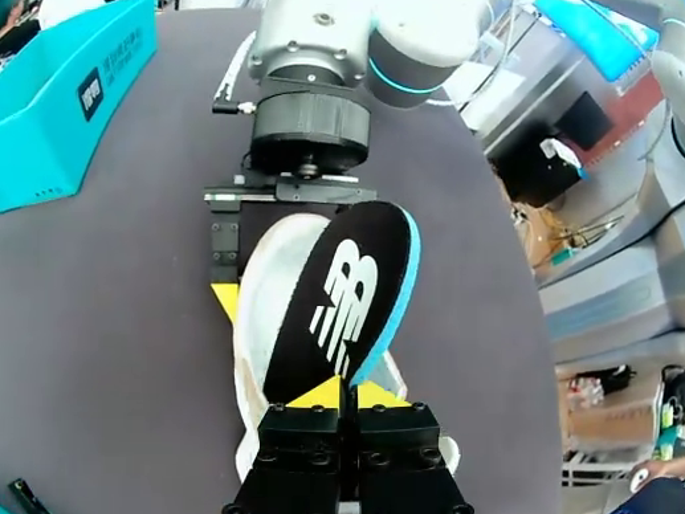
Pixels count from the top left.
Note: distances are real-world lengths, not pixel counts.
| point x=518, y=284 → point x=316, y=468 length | 16 inches |
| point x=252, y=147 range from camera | 5 inches |
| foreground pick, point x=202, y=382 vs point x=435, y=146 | point x=202, y=382 |
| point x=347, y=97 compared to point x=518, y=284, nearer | point x=347, y=97 |
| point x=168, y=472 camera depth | 6 inches |
